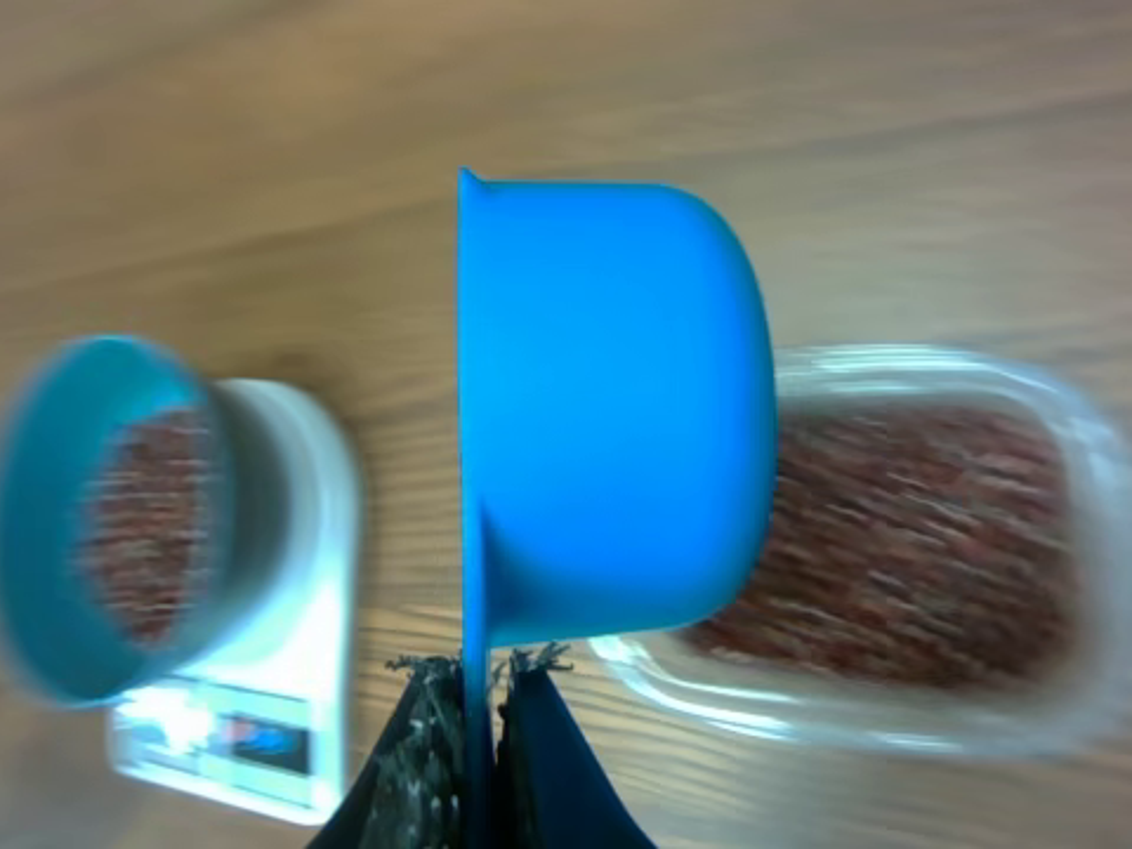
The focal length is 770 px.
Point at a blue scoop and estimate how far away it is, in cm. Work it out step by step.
Location: (616, 397)
Endpoints: (462, 476), (771, 470)
Span in the image = sqrt((771 - 462)**2 + (476 - 470)**2) = 309 px
Physical span ~ 3.8 cm
Distance = focal length * physical span / span in the image = 770 * 3.8 / 309 = 9.5 cm
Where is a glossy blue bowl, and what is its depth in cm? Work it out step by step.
Location: (114, 378)
Endpoints: (90, 703), (122, 337)
Span in the image = sqrt((122 - 90)**2 + (703 - 337)**2) = 367 px
Physical span ~ 16.7 cm
Distance = focal length * physical span / span in the image = 770 * 16.7 / 367 = 35.0 cm
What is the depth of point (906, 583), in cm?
25.6
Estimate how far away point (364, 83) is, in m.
0.45
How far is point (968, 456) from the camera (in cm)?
24.7
